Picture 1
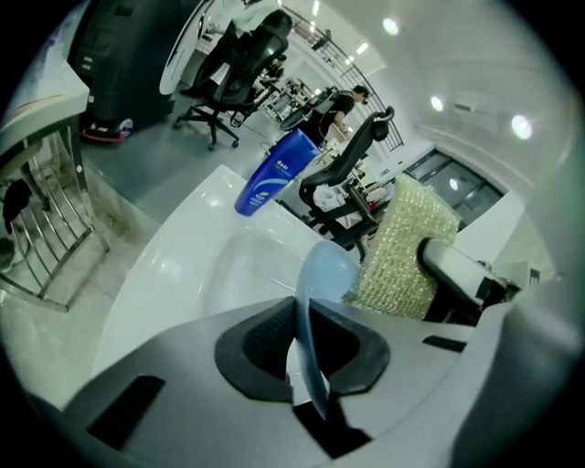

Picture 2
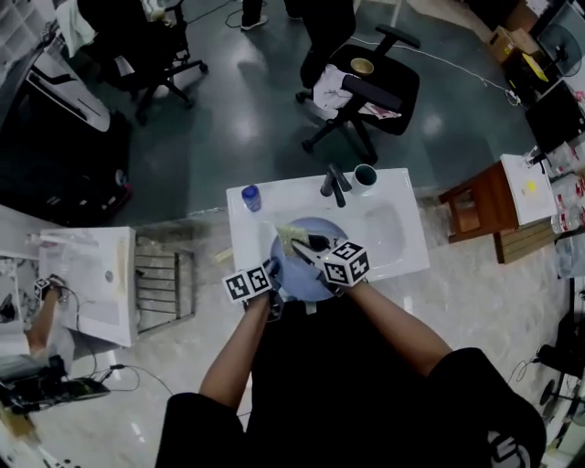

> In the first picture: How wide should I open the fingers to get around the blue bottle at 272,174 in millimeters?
52mm
